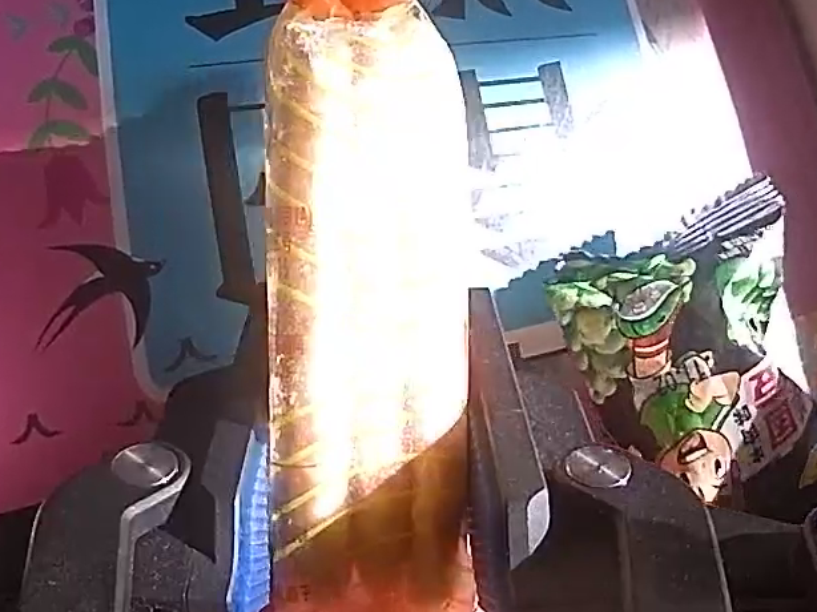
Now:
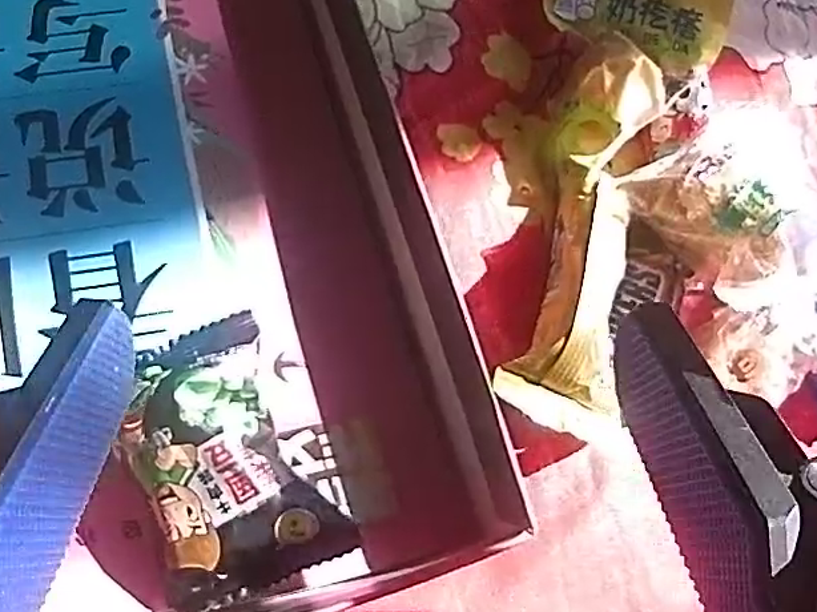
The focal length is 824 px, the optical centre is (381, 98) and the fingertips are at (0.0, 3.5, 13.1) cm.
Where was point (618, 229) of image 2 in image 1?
out of view
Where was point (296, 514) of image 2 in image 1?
out of view
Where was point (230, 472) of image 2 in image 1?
[773, 406]
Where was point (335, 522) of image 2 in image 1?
out of view
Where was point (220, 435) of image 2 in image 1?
[766, 357]
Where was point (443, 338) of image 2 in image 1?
out of view
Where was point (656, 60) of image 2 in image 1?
out of view
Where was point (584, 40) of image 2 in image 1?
out of view
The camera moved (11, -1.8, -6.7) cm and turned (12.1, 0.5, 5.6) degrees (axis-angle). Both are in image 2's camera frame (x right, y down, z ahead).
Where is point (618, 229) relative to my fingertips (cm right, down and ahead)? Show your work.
Same point in image 1: out of view, so can't triangulate
Depth by eye ≈ 24.0 cm
Right of the camera ≈ 7.2 cm
Down from the camera ≈ 4.0 cm
From the fingertips = (right, down, depth) − fingertips = (7.2, 4.0, 24.0) − (0.0, 3.5, 13.1) = (7.2, 0.5, 10.9) cm
Between the fingers? no
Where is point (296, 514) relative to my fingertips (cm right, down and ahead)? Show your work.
Same point in image 1: out of view, so can't triangulate
Depth by eye ≈ 18.1 cm
Right of the camera ≈ -2.1 cm
Down from the camera ≈ 10.1 cm
From the fingertips = (right, down, depth) − fingertips = (-2.1, 10.1, 18.1) − (0.0, 3.5, 13.1) = (-2.1, 6.6, 5.0) cm
Between the fingers? no
